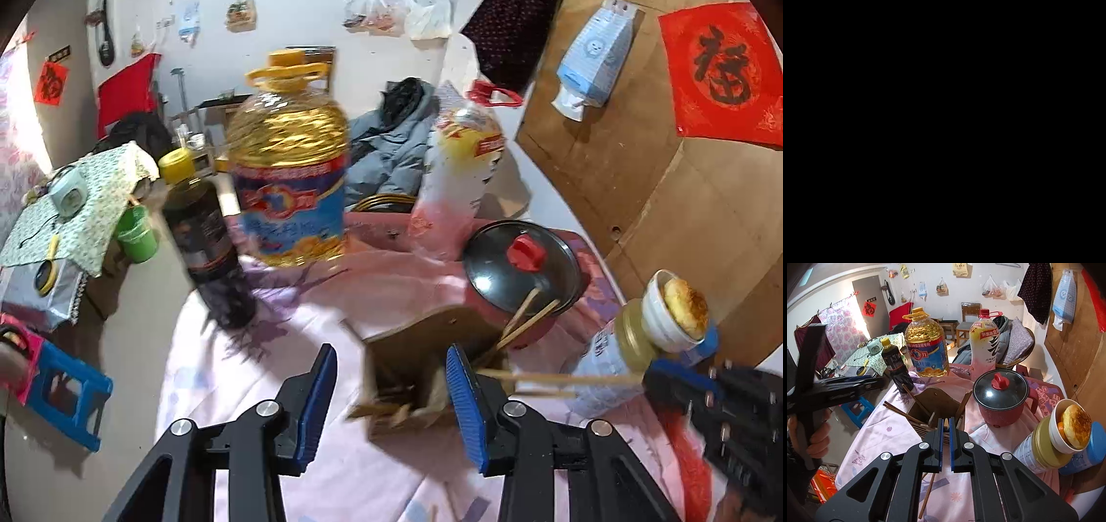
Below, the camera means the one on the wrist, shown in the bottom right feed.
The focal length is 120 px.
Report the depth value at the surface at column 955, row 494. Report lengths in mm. 258 millimetres
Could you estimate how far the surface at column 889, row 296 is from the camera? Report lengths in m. 2.005 metres
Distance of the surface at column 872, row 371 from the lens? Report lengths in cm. 139.2 centimetres
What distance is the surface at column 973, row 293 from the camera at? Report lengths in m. 1.655 metres
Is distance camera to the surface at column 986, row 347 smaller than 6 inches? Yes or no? No
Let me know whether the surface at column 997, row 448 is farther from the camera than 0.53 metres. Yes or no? No
